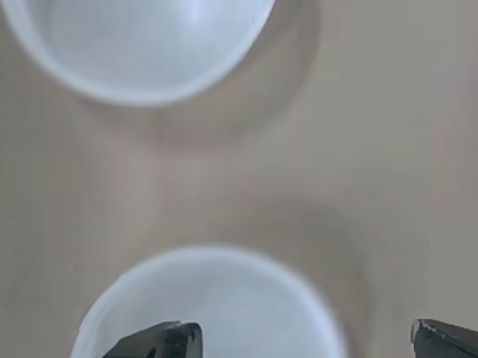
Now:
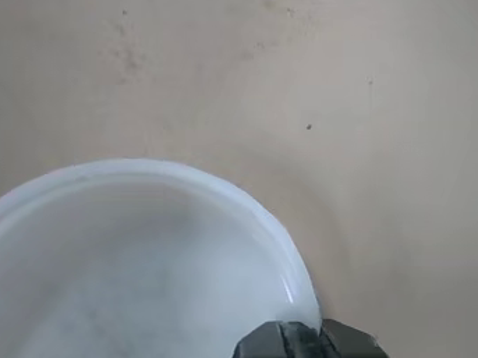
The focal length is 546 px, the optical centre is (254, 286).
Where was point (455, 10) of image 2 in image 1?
out of view
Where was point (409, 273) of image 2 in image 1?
out of view
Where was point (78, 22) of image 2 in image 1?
out of view
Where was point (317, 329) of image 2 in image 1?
on the gripper
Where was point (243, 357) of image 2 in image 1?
on the gripper
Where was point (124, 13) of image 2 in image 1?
out of view
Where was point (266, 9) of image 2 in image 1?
out of view
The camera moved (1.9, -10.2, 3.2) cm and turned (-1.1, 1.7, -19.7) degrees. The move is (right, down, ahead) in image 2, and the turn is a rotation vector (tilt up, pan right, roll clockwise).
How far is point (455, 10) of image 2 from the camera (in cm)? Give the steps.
Same point in image 1: out of view, so can't triangulate
Depth ≈ 9.0 cm
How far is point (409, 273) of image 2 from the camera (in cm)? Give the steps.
Same point in image 1: out of view, so can't triangulate
Depth ≈ 9.2 cm
